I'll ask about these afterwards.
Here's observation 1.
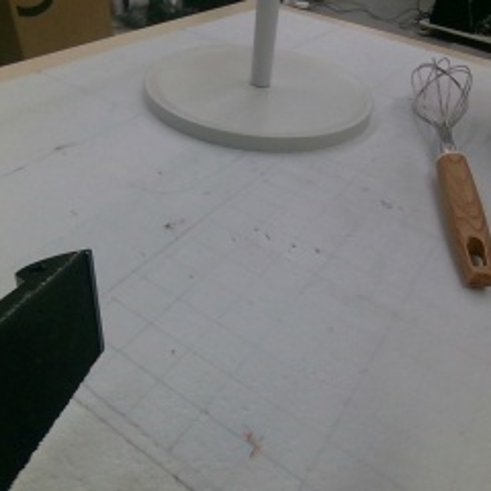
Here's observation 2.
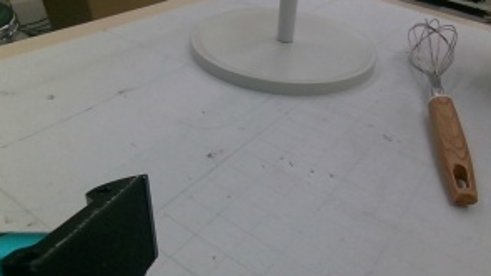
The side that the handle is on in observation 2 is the right.
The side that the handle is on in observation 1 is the right.
